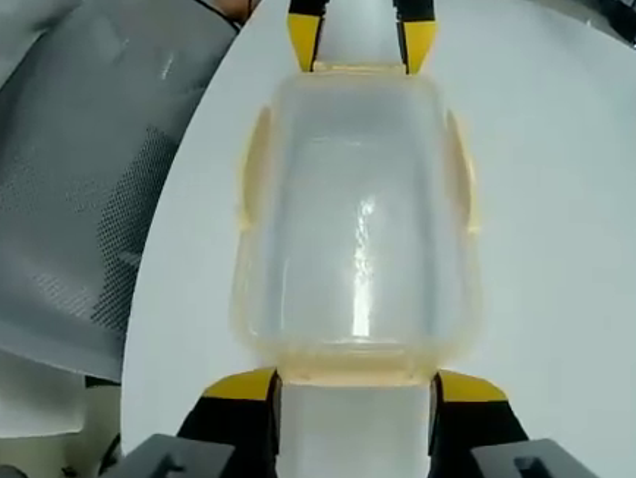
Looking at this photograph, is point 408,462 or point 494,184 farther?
point 494,184

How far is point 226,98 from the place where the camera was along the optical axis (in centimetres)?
28.5

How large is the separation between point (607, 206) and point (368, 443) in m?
0.30

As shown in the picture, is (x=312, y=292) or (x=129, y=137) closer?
(x=312, y=292)

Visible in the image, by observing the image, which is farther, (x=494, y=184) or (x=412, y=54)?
(x=494, y=184)

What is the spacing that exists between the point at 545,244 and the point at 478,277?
0.236ft

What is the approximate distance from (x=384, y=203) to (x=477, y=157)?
0.10m

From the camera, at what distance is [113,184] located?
22.6cm

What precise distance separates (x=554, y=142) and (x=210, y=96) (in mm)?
366

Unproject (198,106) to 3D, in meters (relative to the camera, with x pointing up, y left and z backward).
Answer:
(0.136, 0.129, -0.286)

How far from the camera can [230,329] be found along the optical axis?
195 mm

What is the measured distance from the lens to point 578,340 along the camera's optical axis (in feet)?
0.53

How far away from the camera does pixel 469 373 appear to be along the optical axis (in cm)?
16.8

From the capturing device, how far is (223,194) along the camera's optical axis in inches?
9.34

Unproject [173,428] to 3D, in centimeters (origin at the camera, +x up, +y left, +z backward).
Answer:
(-13.2, 10.3, -16.8)

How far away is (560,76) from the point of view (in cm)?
28.0

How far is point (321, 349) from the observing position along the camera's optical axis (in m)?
0.18

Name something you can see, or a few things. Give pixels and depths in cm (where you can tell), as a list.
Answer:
- grey mesh chair [54, 214]
- container [355, 229]: 21.3 cm
